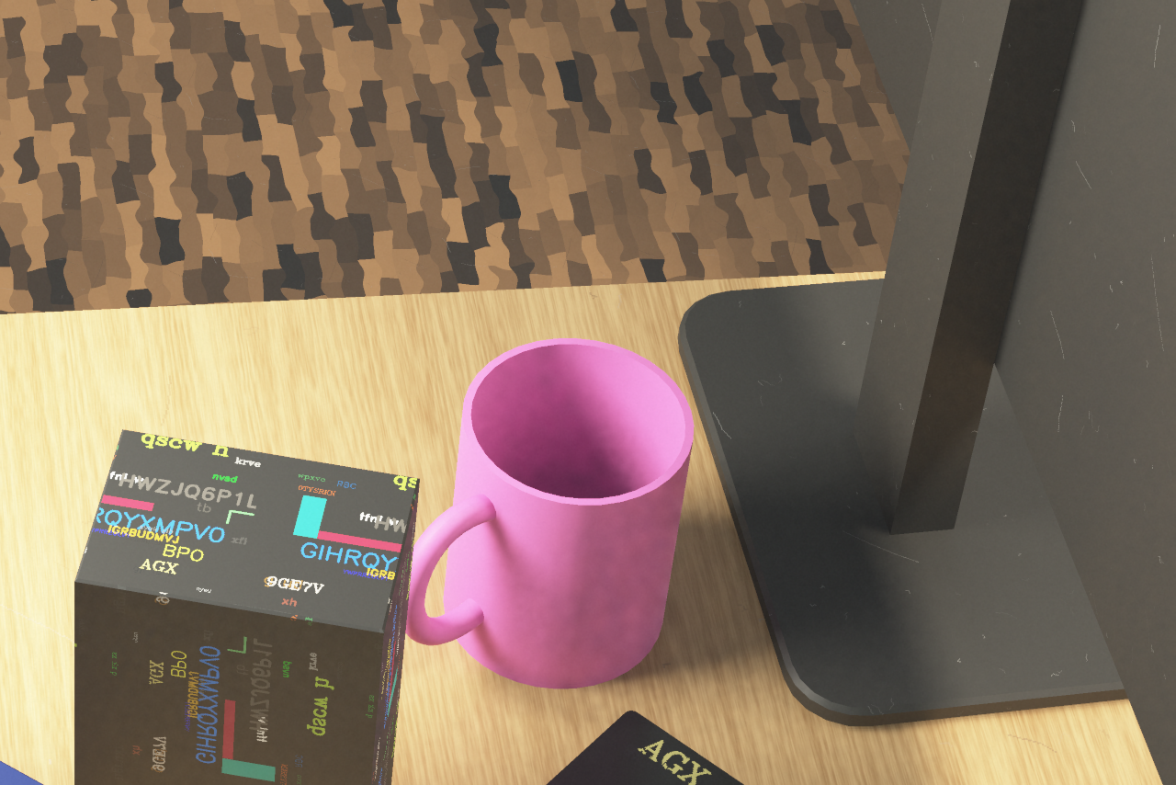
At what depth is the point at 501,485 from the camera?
51.27 inches

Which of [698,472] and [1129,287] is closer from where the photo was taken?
[1129,287]

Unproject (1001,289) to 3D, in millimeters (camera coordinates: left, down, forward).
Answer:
(-145, -36, 1335)

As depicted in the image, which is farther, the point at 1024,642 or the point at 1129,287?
the point at 1024,642

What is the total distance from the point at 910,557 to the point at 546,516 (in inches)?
6.90

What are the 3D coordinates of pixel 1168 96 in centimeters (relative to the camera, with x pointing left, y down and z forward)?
(-18.0, -9.2, 118.0)

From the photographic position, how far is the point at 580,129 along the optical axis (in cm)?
294.7

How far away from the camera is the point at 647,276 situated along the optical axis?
9.308 ft

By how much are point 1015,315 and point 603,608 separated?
17.8 centimetres

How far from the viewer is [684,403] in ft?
4.38

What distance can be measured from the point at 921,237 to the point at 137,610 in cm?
34.4

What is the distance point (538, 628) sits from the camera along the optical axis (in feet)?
4.40

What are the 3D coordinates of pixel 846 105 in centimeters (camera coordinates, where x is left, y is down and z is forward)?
(-20.4, -22.7, 299.7)

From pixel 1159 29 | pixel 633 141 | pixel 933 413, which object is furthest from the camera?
pixel 633 141

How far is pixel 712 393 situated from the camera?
1462 mm

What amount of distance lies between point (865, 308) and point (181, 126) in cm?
147.2

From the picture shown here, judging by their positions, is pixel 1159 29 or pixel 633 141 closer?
pixel 1159 29

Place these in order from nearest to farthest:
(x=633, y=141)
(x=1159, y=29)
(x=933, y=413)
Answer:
(x=1159, y=29) → (x=933, y=413) → (x=633, y=141)

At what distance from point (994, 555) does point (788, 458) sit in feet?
0.29

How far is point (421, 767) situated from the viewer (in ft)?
4.37

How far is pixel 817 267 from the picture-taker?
286.1 cm

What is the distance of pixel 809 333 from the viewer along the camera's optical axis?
1.49 metres
